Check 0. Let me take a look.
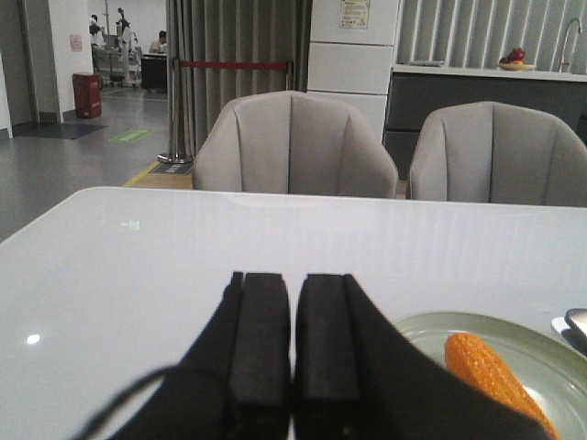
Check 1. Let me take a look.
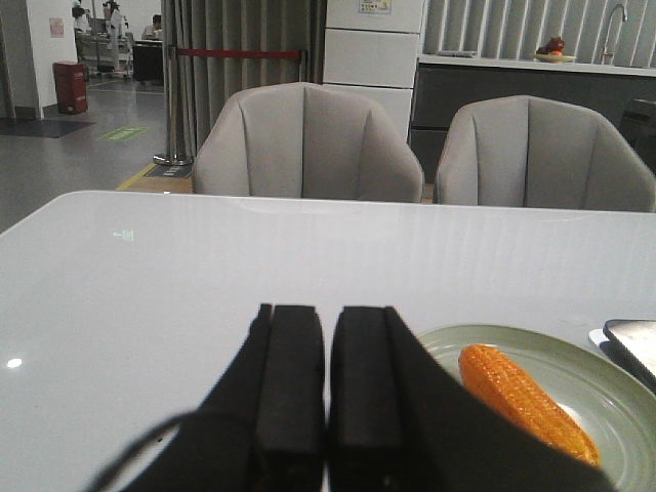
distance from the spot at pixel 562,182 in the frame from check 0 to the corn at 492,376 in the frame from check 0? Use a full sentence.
The distance separating the spot at pixel 562,182 in the frame from check 0 and the corn at 492,376 in the frame from check 0 is roughly 0.928 meters.
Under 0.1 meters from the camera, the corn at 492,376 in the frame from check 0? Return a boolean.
False
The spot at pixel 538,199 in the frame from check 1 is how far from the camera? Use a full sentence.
The camera is separated from the spot at pixel 538,199 in the frame from check 1 by 1.185 meters.
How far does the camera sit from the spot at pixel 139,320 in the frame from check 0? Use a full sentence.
The depth of the spot at pixel 139,320 in the frame from check 0 is 0.467 meters.
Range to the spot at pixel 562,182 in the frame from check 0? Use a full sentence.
From the look of it, the spot at pixel 562,182 in the frame from check 0 is 1.102 meters from the camera.
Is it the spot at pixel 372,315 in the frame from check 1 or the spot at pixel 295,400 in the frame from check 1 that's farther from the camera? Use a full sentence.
Of the spot at pixel 372,315 in the frame from check 1 and the spot at pixel 295,400 in the frame from check 1, the more distant from the viewpoint is the spot at pixel 372,315 in the frame from check 1.
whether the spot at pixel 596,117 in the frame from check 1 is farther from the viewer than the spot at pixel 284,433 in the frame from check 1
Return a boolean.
True
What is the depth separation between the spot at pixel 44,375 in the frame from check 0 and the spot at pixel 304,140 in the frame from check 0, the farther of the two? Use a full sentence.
Compared with the spot at pixel 44,375 in the frame from check 0, the spot at pixel 304,140 in the frame from check 0 is farther from the lens by 0.761 meters.
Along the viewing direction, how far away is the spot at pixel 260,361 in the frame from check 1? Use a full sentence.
The distance between the lens and the spot at pixel 260,361 in the frame from check 1 is 0.089 meters.
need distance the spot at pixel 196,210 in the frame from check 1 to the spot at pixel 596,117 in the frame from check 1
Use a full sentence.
The spot at pixel 196,210 in the frame from check 1 and the spot at pixel 596,117 in the frame from check 1 are 0.922 meters apart.
